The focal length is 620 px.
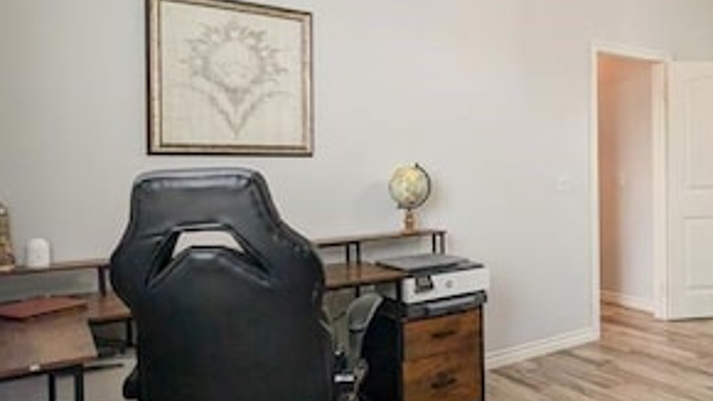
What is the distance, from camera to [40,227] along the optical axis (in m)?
2.77

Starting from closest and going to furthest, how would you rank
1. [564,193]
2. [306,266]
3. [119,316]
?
[306,266] < [119,316] < [564,193]

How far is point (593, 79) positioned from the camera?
4067 mm

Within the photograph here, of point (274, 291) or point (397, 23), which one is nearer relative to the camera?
point (274, 291)

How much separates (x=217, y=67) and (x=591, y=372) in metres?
2.65

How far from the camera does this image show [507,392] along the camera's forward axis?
11.0ft

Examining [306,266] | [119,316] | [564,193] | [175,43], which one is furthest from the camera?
[564,193]

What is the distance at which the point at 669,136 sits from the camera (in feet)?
14.5

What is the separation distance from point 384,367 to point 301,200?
0.92 meters

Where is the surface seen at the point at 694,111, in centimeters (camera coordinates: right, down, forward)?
(271, -71, 443)

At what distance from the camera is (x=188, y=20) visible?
2.93 metres

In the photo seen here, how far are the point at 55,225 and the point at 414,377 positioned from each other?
1597 mm

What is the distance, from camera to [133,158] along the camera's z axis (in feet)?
9.49

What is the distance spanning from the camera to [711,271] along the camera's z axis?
4.49m

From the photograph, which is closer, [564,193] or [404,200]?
[404,200]

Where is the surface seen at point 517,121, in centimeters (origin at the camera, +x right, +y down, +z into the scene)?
(105, -51, 381)

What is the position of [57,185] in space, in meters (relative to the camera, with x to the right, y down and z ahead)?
(-1.11, -0.07, 2.78)

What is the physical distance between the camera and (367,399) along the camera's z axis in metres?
3.26

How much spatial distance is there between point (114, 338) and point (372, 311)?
1113 mm

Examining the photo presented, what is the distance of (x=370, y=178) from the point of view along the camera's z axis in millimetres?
3389

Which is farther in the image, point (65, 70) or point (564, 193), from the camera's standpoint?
point (564, 193)

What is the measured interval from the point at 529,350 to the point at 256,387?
244 cm

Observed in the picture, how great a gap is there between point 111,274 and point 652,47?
4041 millimetres
